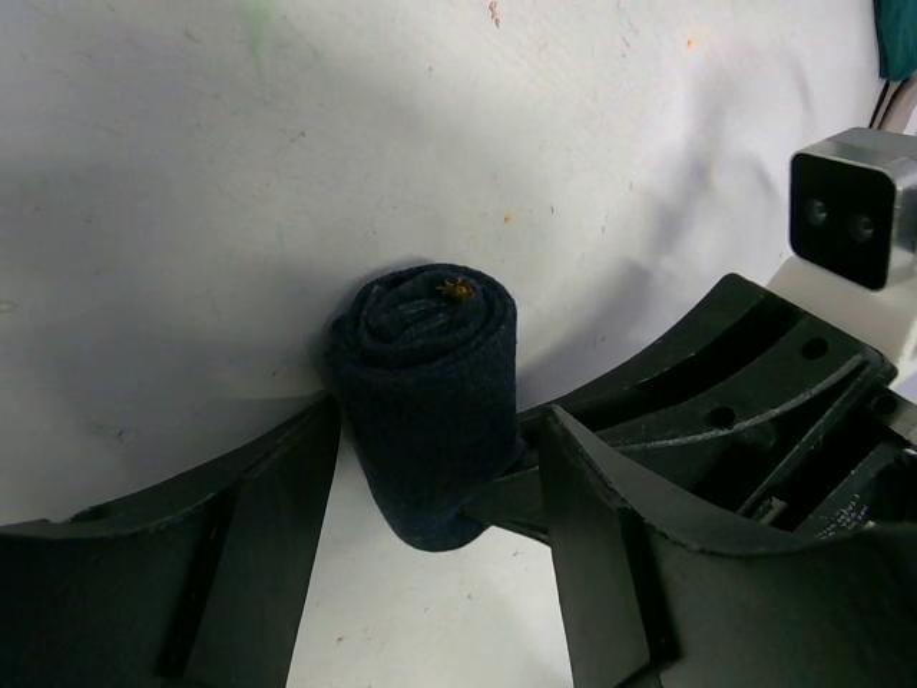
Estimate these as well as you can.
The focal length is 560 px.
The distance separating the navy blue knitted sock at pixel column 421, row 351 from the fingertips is 2.2 centimeters.
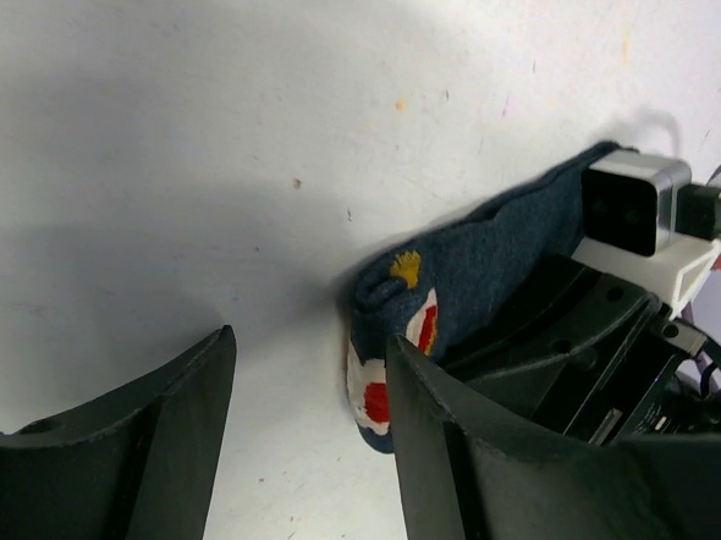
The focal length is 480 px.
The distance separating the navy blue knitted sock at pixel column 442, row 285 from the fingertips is 7.1 centimeters.
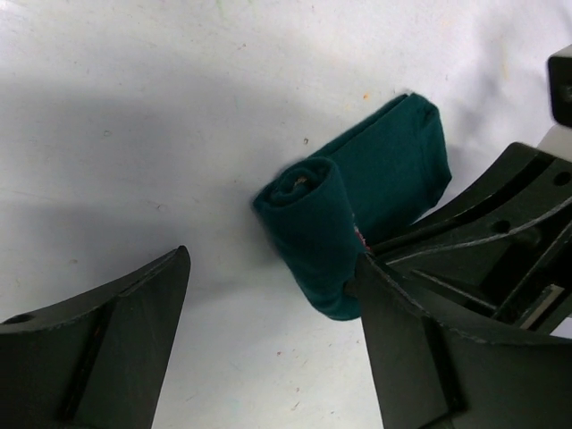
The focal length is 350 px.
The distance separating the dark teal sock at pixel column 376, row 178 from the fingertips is 9.0 centimeters.
